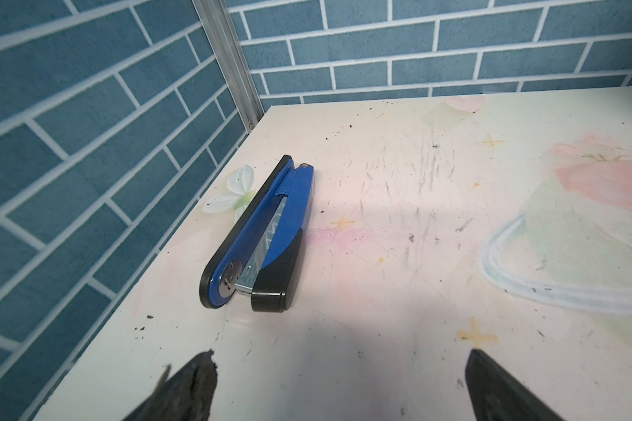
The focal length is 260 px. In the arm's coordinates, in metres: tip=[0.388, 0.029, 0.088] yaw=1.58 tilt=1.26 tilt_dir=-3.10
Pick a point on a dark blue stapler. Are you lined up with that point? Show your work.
Dark blue stapler: pixel (266, 232)
Spot straight below the gripper: (355, 402)
Gap right in the picture ≈ -0.075 m
Gap up in the picture ≈ 0.121 m
Picture right, in the arm's axes = (cos(yaw), sin(yaw)) = (cos(1.58), sin(1.58)) = (-0.009, 1.000)
Picture up, in the arm's axes = (-sin(yaw), cos(yaw)) = (-1.000, -0.009)
Move = gap right * picture right + gap up * picture up = -0.075 * (-0.009, 1.000) + 0.121 * (-1.000, -0.009) = (-0.120, -0.076) m
Goal = tip + move = (0.388, 0.029) + (-0.120, -0.076) = (0.268, -0.047) m
Length of the move = sqrt((-0.120)^2 + (-0.076)^2) = 0.142 m
Lined up (within 0.02 m)? 0.142 >= 0.02, so no
